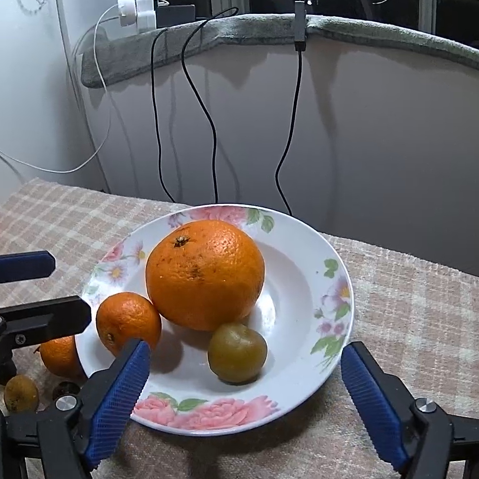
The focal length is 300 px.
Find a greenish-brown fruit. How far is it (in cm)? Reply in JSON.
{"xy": [237, 353], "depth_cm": 14.9}
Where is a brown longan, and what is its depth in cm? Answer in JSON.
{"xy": [21, 393], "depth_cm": 14.1}
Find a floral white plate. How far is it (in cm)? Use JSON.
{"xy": [304, 270], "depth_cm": 20.1}
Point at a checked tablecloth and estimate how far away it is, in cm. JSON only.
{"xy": [434, 328], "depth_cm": 18.0}
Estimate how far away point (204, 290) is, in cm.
15.3
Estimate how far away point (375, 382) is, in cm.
8.4
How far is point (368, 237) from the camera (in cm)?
43.7
